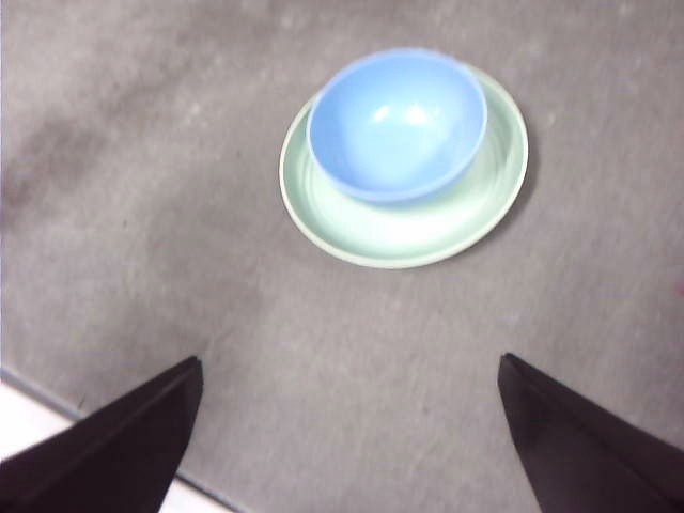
[request] how far forward along the gripper's pointing direction is the pale strip at (32, 410) relative to the finger tips
Measure in centimetres. Just the number.
[reply] 21.2
[request] Which way to the pale strip at (32, 410) from the tool tip, left or right?
[reply] left
[request] Up or down, going by the wrist camera, to point the end effector at the pale strip at (32, 410)?
[reply] down
